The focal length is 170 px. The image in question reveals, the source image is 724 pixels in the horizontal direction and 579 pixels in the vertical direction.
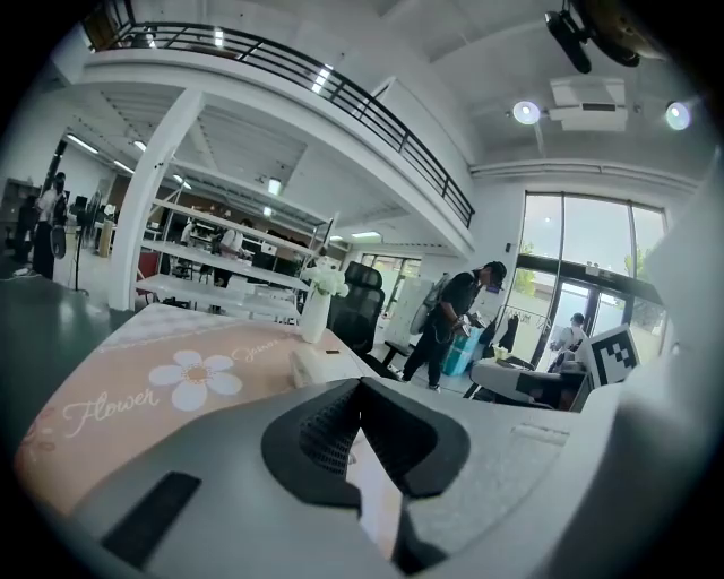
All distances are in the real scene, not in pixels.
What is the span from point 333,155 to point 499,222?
364.8 cm

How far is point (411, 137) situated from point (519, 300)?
11.743 feet

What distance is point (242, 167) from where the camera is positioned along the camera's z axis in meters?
2.658

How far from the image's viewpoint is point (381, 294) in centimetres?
140.6

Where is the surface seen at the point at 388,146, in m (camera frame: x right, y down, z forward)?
(0.348, -1.824, 1.772)

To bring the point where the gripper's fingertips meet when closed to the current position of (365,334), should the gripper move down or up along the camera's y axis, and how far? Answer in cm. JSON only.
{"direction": "down", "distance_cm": 29.0}

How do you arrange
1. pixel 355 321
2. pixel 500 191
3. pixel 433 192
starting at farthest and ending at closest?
pixel 500 191 → pixel 433 192 → pixel 355 321

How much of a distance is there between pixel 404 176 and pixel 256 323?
247.7 centimetres

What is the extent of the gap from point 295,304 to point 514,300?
3958mm

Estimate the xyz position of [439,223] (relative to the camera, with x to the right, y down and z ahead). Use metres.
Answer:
(1.347, -1.159, 2.681)

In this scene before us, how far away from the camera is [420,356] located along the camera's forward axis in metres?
1.684

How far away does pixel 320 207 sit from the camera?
3999 mm

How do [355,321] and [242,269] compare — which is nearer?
[355,321]

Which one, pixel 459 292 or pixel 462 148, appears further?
pixel 462 148

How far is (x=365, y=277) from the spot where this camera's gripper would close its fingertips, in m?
1.217

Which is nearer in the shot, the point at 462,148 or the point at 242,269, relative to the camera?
the point at 242,269

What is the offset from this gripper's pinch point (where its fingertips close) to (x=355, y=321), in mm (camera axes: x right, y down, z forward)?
(-47, 182, 1170)

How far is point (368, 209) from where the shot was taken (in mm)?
3478

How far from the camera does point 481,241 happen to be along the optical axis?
3.294 metres

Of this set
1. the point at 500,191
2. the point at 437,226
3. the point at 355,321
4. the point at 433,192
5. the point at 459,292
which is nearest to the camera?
the point at 355,321

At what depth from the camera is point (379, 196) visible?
2.810 m

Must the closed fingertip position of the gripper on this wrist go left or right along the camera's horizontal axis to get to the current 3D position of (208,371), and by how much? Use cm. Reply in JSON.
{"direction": "left", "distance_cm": 30.8}

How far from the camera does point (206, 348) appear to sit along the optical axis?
310mm

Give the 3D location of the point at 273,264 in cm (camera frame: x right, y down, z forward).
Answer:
(-129.1, -39.3, 235.0)

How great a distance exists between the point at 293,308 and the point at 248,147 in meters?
2.763

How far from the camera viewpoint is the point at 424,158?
243.3 cm

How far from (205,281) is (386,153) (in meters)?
4.295
